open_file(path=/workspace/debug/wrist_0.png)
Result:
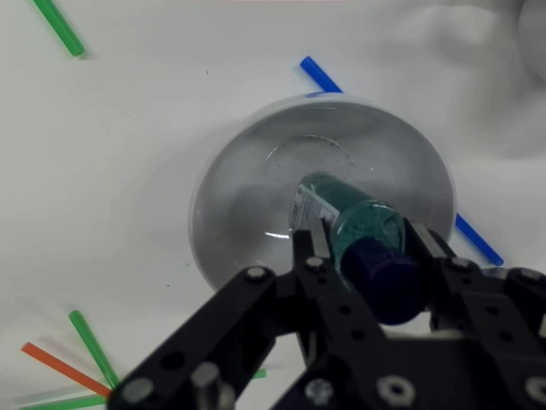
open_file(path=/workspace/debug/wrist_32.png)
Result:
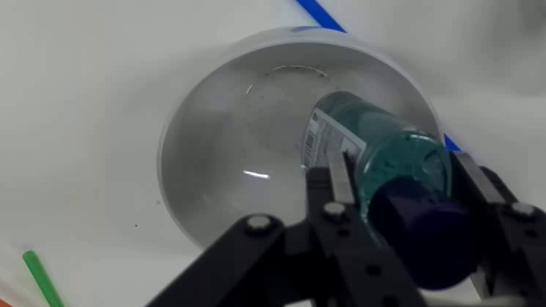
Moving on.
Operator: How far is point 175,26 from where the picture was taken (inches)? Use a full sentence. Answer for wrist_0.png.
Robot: Relative to the camera, point 175,26 sits at a depth of 9.5 in.
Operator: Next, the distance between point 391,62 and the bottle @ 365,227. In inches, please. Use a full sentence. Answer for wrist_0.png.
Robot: Measured in 3D, the distance from point 391,62 to the bottle @ 365,227 is 5.8 in.
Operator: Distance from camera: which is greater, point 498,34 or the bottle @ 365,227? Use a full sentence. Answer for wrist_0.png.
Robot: From the camera's viewpoint, the farther of point 498,34 and the bottle @ 365,227 is point 498,34.
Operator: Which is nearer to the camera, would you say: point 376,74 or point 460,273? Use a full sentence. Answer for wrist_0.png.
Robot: In the comparison between point 376,74 and point 460,273, the closer to the camera is point 460,273.
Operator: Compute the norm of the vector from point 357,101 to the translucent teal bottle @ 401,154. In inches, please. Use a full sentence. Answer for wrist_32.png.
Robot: As the crow flies, point 357,101 to the translucent teal bottle @ 401,154 is 2.5 in.
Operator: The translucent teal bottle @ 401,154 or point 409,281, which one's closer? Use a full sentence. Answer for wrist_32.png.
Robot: Checking point 409,281 against the translucent teal bottle @ 401,154, the one with less depth is point 409,281.
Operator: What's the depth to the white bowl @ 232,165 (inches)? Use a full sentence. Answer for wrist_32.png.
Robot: The image puts the white bowl @ 232,165 at a depth of 13.5 in.
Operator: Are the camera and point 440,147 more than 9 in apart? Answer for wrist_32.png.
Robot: no
